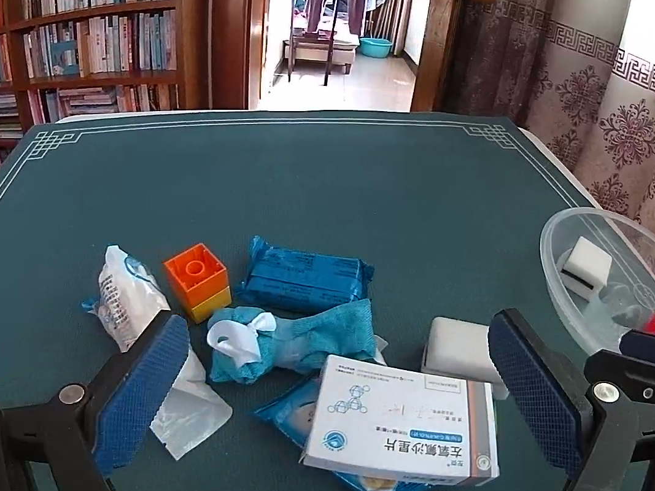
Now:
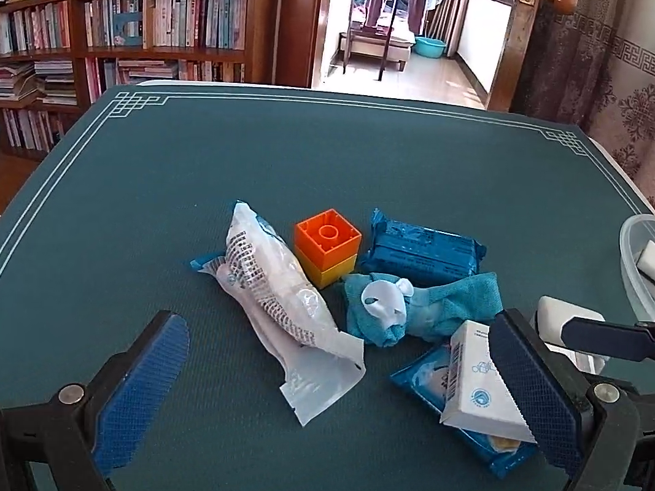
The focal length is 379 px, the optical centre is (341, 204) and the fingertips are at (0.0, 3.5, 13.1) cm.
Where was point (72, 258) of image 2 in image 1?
out of view
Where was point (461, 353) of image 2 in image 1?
[319, 391]
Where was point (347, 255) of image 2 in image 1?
[216, 289]
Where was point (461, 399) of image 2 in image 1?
[310, 443]
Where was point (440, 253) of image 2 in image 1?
[318, 279]
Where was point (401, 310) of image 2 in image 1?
[251, 349]
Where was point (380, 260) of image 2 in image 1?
[254, 291]
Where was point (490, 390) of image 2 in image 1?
[347, 432]
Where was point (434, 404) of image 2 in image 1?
[298, 442]
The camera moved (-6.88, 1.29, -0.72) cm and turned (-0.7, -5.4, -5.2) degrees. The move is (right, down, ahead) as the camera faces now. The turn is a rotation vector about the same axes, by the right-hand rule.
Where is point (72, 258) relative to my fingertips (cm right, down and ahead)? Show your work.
In image 1: out of view, so can't triangulate
Depth by eye ≈ 24.4 cm
Right of the camera ≈ -21.4 cm
Down from the camera ≈ 4.3 cm
From the fingertips = (right, down, depth) - fingertips = (-21.4, 4.3, 24.4) - (0.0, 3.5, 13.1) = (-21.4, 0.8, 11.3) cm
Between the fingers? no
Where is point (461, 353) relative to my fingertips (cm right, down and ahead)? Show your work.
In image 1: (319, 391)
Lens distortion: too large to triangulate
Depth by eye ≈ 18.8 cm
Right of the camera ≈ 6.6 cm
Down from the camera ≈ 8.1 cm
From the fingertips = (right, down, depth) - fingertips = (6.6, 8.1, 18.8) - (0.0, 3.5, 13.1) = (6.6, 4.6, 5.7) cm
Between the fingers? no
